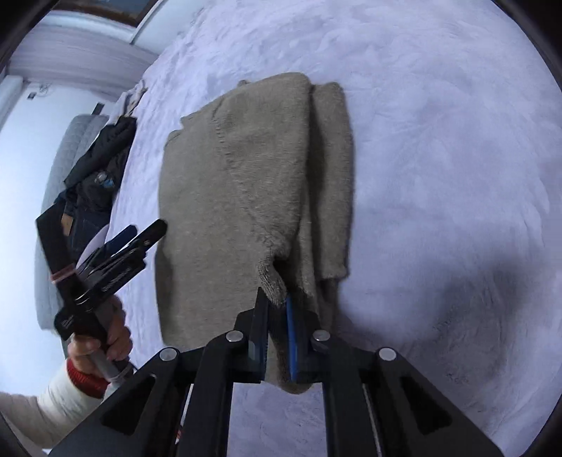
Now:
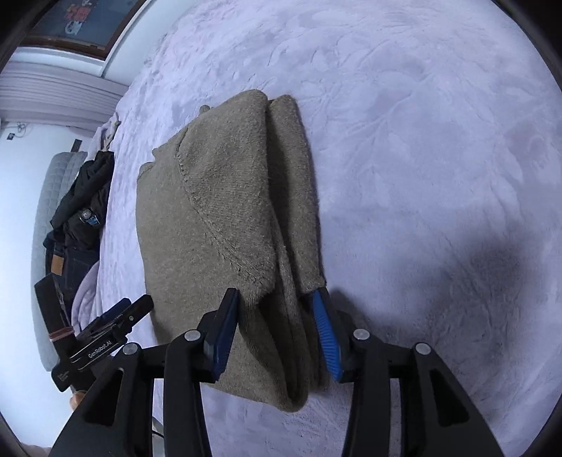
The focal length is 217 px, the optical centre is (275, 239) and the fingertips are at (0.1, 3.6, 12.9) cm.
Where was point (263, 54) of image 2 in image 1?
[311, 39]
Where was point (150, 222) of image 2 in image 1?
[173, 185]
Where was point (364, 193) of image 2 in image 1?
[403, 192]
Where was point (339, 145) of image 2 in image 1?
[383, 140]
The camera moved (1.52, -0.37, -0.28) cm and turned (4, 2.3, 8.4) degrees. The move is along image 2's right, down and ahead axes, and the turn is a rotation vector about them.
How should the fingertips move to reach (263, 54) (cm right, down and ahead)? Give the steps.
Match in image 1: (311, 39)
Lens distortion: too large to triangulate
Depth by eye ≈ 18.3 cm
Right of the camera ≈ -1.5 cm
Down from the camera ≈ -21.5 cm
From the fingertips = (right, down, depth) − fingertips = (-1.5, -21.5, 18.3) − (0.1, 3.6, 12.9) = (-1.6, -25.1, 5.4) cm
Between the fingers? no
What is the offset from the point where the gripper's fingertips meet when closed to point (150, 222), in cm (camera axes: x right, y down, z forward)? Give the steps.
Match in image 1: (173, 185)
Lens distortion: too large to triangulate
Depth by eye ≈ 21.4 cm
Right of the camera ≈ -14.2 cm
Down from the camera ≈ -1.9 cm
From the fingertips = (right, down, depth) − fingertips = (-14.2, -1.9, 21.4) − (0.1, 3.6, 12.9) = (-14.3, -5.5, 8.5) cm
Between the fingers? no
